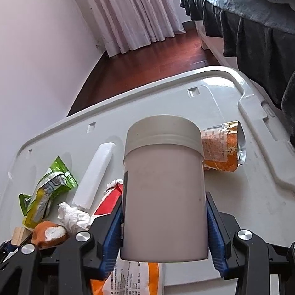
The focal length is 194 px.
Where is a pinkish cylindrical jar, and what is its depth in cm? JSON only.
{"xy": [164, 195], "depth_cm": 8.6}
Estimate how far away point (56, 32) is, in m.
1.05
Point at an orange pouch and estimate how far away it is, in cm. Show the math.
Position in the image: (221, 148)
Edges: (222, 124), (225, 171)
Span in the image = sqrt((225 - 222)^2 + (171 - 124)^2) = 47 px
True span ≈ 5.0 cm
Distance = focal length * true span / span in the image = 194 * 5.0 / 47 = 20.6 cm
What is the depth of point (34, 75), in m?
0.85
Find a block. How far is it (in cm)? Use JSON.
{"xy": [19, 236], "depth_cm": 22.5}
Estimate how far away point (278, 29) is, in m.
0.20
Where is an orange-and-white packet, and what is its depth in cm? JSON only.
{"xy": [131, 289], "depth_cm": 14.8}
